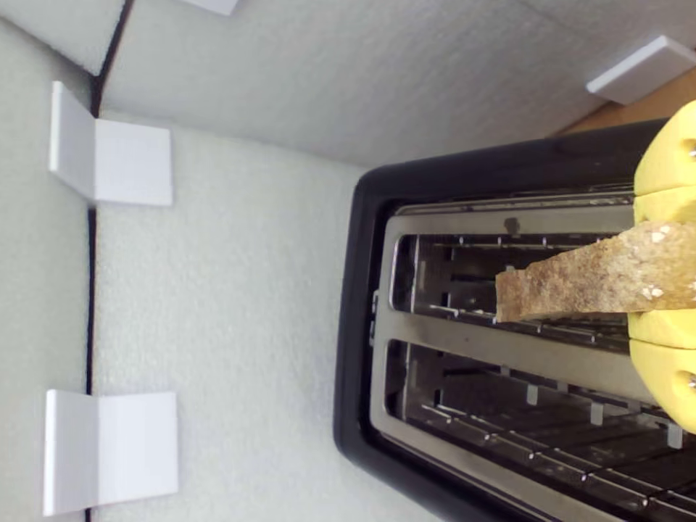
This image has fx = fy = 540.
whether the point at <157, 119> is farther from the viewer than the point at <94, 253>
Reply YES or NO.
YES.
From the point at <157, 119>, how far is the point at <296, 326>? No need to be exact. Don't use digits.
Twenty-four centimetres.
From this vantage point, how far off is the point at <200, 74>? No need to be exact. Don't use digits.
Forty-seven centimetres.
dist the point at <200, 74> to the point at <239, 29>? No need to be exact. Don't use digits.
Six centimetres.
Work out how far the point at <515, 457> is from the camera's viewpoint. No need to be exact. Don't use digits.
Thirty-three centimetres.
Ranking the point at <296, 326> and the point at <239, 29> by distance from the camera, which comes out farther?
The point at <296, 326>.
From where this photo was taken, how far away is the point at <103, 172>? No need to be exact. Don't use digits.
Forty-seven centimetres.
